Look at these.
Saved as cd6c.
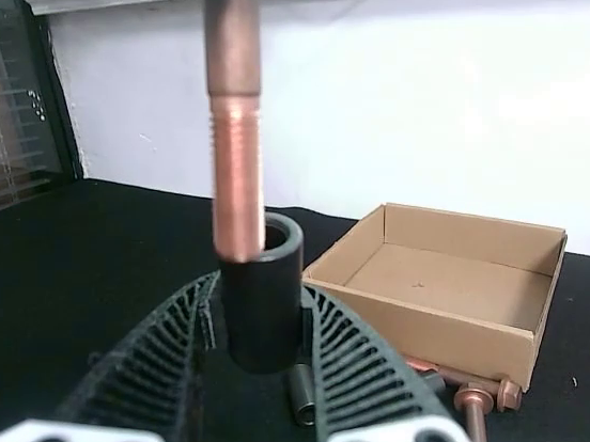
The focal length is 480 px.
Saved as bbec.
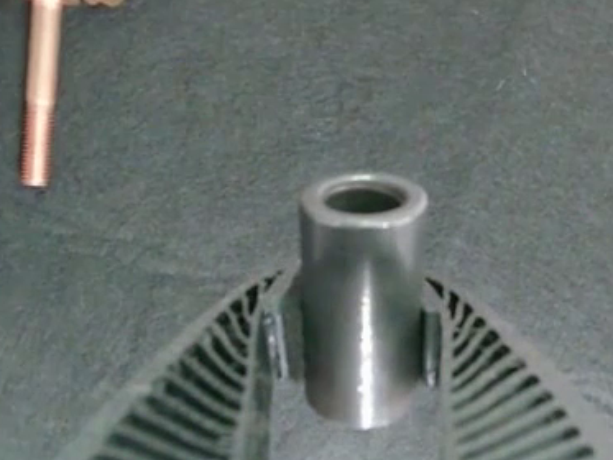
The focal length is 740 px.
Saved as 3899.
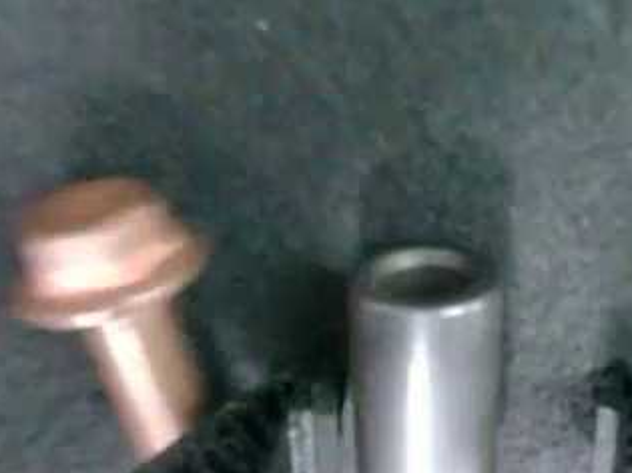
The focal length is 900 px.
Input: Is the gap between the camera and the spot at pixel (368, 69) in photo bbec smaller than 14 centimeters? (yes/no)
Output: No.
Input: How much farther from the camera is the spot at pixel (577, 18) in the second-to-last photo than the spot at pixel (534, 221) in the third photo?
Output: 19.8 centimeters.
